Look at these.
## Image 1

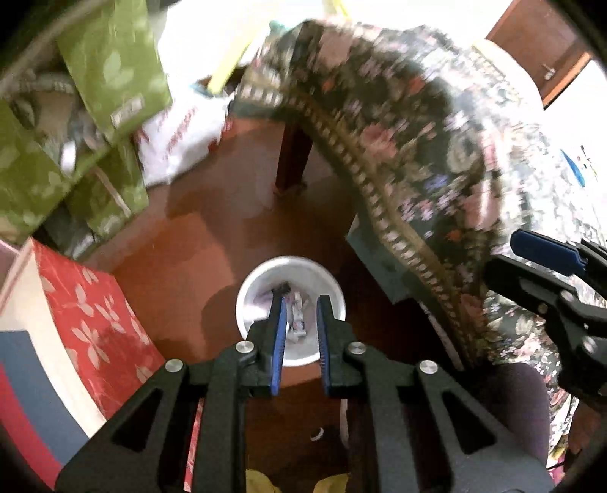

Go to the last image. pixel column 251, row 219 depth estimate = 24.6 in
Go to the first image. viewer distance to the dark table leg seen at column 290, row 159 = 20.4 in
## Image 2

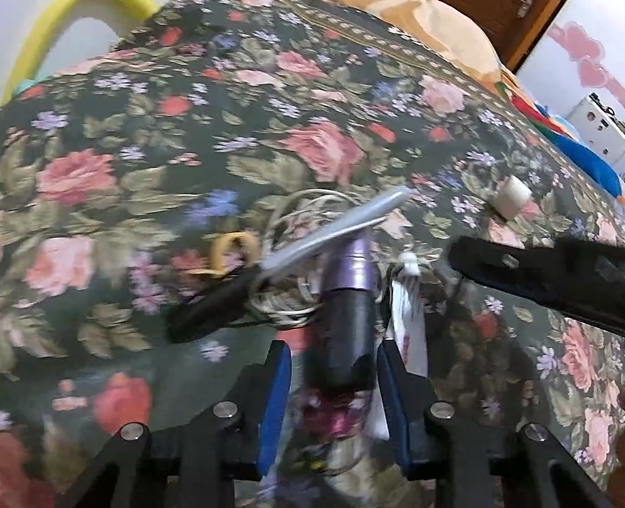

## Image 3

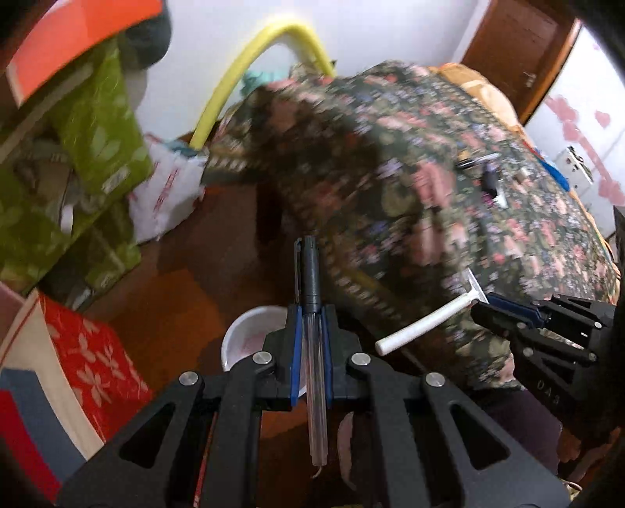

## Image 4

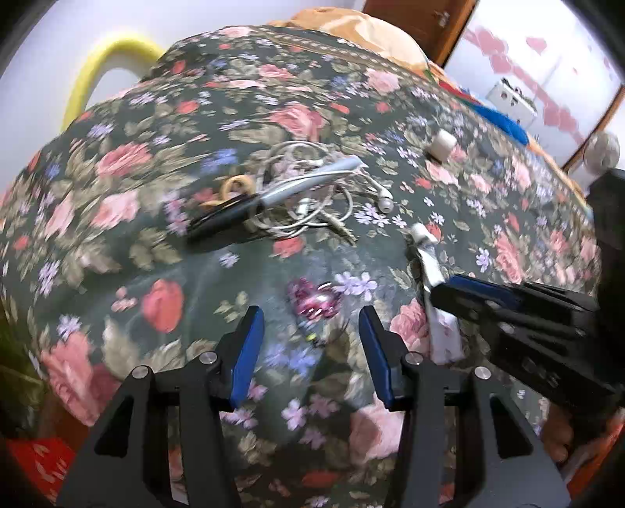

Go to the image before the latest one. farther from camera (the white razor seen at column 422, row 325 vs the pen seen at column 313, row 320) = the white razor
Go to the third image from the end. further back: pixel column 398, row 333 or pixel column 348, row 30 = pixel column 348, row 30
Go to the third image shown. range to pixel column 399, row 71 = 17.7 in
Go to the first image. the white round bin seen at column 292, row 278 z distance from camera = 19.8 in
